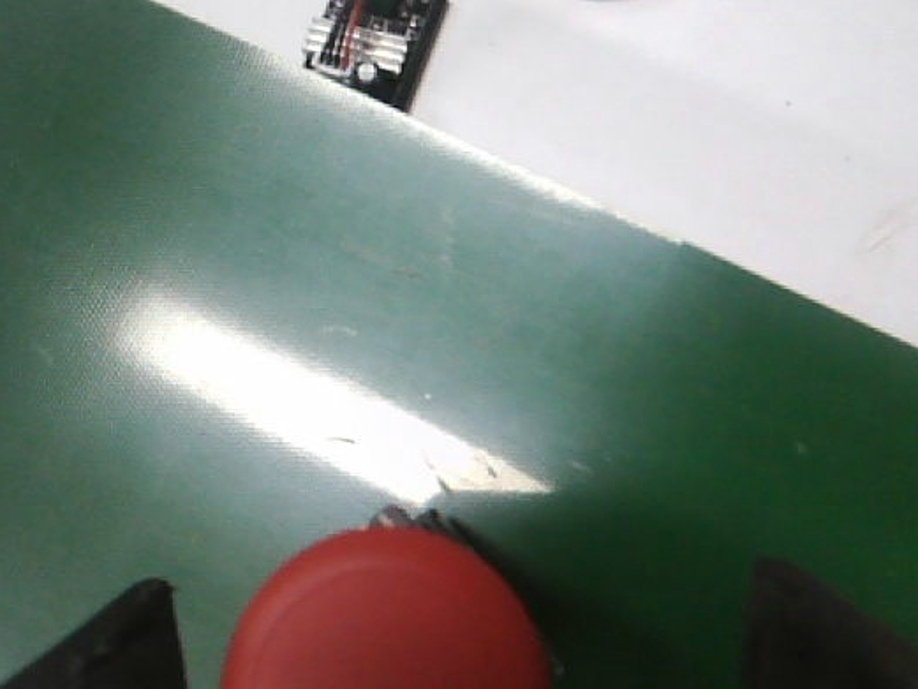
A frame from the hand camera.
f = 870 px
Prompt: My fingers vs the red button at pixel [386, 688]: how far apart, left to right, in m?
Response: That's 0.010 metres left.

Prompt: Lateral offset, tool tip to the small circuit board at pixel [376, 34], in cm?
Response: 2.7 centimetres left to line up with the small circuit board at pixel [376, 34].

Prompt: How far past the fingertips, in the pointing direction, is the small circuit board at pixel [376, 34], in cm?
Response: Close to 17.9 centimetres.

